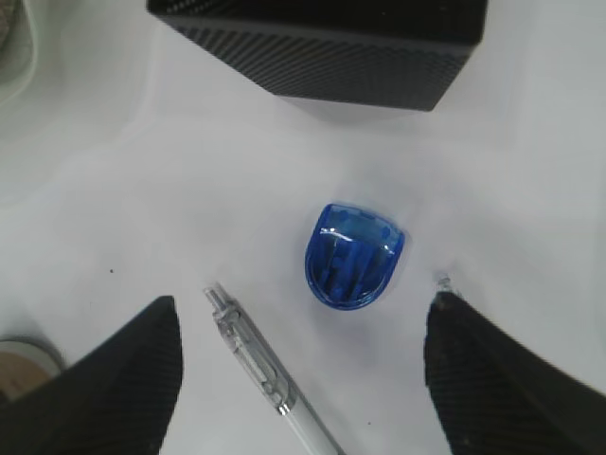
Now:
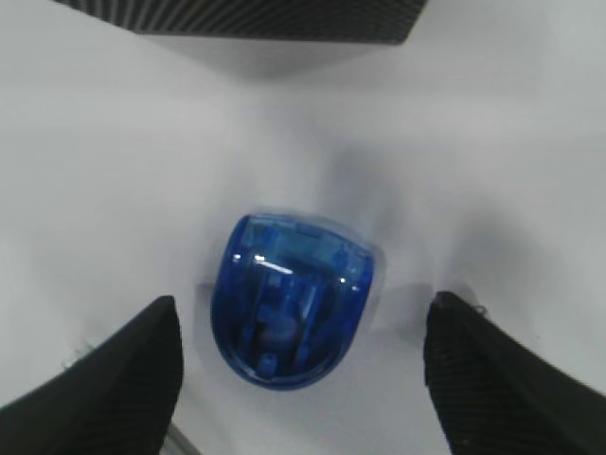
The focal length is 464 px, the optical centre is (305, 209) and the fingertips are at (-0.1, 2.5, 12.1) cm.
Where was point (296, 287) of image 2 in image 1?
[356, 248]
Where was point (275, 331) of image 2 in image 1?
[342, 273]
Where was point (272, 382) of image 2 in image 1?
[338, 304]
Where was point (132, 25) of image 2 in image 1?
[270, 88]
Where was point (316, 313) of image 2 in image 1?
[367, 265]
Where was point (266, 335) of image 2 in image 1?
[337, 275]
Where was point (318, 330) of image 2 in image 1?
[368, 275]
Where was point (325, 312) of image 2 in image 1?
[372, 265]
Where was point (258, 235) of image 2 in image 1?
[336, 216]
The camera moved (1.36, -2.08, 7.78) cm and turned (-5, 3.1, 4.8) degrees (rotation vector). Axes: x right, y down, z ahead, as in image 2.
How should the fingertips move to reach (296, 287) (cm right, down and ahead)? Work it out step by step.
Same point in image 1: (356, 248)
Lens distortion: small
Without the rotation = (356, 248) rotated by (5, -3.1, -4.8) degrees = (332, 204)
Shift in y = 204 - 287 = -83 px
Pixels from centre = 204 - 209 = -5 px
Depth = (focal length * move down - pixels from centre * move ahead) / shift = (464 * (-2.08) - (-5) * 7.78) / (-83) = (-965.12 - (-38.9)) / (-83) = -926.22 / (-83) = 11.2 cm
Right of the camera = (x - centre x) * depth / focal length = (296 - 305) * 11.2 / 464 = -0.2 cm
Down from the camera = (y - centre y) * depth / focal length = (287 - 209) * 11.2 / 464 = 1.9 cm
From the fingertips = (right, down, depth) - fingertips = (-0.2, 1.9, 11.2) - (-0.1, 2.5, 12.1) = (-0.1, -0.6, -0.9) cm
Between the fingers? yes
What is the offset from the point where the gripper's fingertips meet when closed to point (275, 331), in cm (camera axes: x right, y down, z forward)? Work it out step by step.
Same point in image 1: (342, 273)
Lens distortion: small
Without the rotation = (342, 273) rotated by (5, -3.1, -4.8) degrees = (320, 230)
Shift in y = 230 - 331 = -101 px
Pixels from centre = 230 - 209 = 21 px
Depth = (focal length * move down - pixels from centre * move ahead) / shift = (464 * (-2.08) - 21 * 7.78) / (-101) = (-965.12 - 163.38) / (-101) = -1128.5 / (-101) = 11.2 cm
Right of the camera = (x - centre x) * depth / focal length = (275 - 305) * 11.2 / 464 = -0.7 cm
Down from the camera = (y - centre y) * depth / focal length = (331 - 209) * 11.2 / 464 = 2.9 cm
From the fingertips = (right, down, depth) - fingertips = (-0.7, 2.9, 11.2) - (-0.1, 2.5, 12.1) = (-0.6, 0.4, -0.9) cm
Between the fingers? yes
